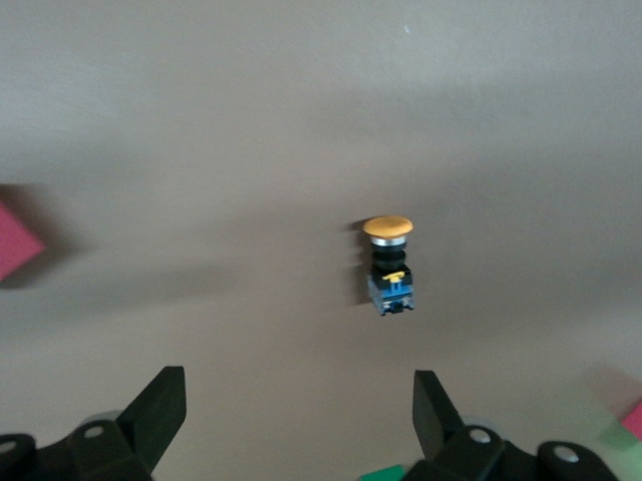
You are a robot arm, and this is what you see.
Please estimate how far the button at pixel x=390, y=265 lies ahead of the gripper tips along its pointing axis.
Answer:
The button at pixel x=390, y=265 is 15.5 centimeters ahead.
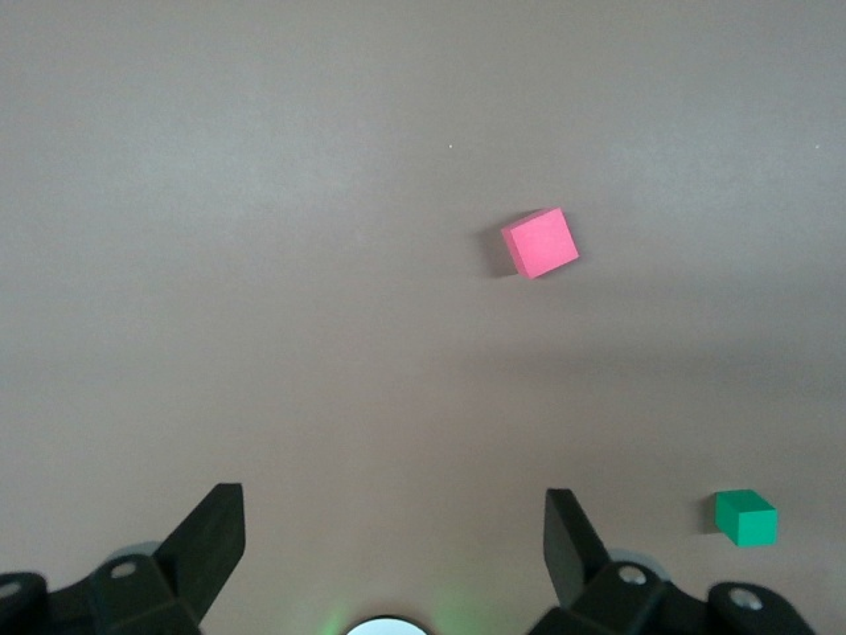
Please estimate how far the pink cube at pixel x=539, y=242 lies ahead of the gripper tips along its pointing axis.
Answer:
The pink cube at pixel x=539, y=242 is 41.3 centimeters ahead.
